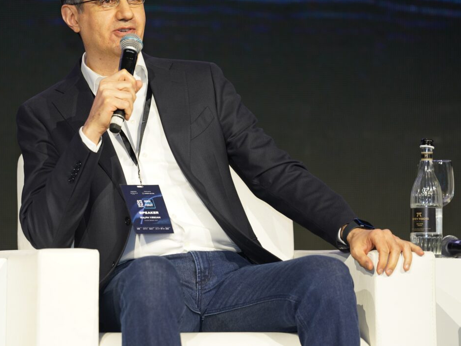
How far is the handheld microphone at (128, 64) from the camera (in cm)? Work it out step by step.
Edge pixels: (131, 33), (118, 133)
Physical span across the line of sight: about 22.2 cm
Apparent span = sqrt((131 - 118)^2 + (133 - 33)^2) = 101 px
Focal length: about 3500 px
Depth = focal length * physical span / apparent span = 3500 * 22.2 / 101 = 769.3 cm
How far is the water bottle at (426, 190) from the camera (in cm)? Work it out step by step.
Edge pixels: (426, 138), (426, 251)
Physical span across the line of sight: about 25.3 cm
Apparent span = 251 - 138 = 113 px
Depth = focal length * physical span / apparent span = 3500 * 25.3 / 113 = 783.6 cm
